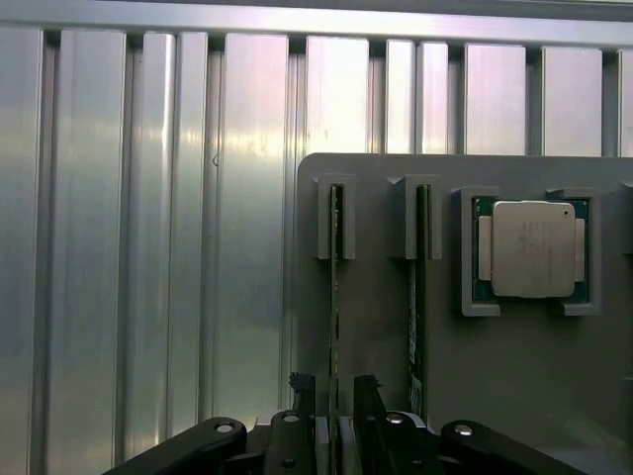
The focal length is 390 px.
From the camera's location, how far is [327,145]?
0.190 metres

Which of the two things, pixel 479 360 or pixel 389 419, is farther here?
pixel 479 360

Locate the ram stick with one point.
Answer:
(336, 287)

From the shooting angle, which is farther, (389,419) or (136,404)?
(136,404)

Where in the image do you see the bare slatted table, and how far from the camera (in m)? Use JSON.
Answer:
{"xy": [149, 248], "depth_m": 0.188}

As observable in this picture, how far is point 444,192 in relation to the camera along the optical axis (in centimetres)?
18.4

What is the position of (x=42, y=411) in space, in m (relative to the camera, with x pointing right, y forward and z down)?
(-0.131, 0.185, 0.081)

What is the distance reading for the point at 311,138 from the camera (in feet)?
0.624

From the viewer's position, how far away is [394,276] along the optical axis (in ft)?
0.596

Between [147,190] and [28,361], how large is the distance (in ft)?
0.326

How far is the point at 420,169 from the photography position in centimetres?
18.5

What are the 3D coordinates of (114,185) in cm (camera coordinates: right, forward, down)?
(-9.7, 18.7, -2.7)

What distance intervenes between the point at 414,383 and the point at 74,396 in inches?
6.31

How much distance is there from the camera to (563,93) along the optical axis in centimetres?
19.5

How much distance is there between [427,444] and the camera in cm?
9.1

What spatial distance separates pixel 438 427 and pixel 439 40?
18.9cm

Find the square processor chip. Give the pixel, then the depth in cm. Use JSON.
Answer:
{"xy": [533, 248], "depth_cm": 17.2}

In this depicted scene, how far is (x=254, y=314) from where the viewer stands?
0.618 feet

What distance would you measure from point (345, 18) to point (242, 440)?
0.627 feet
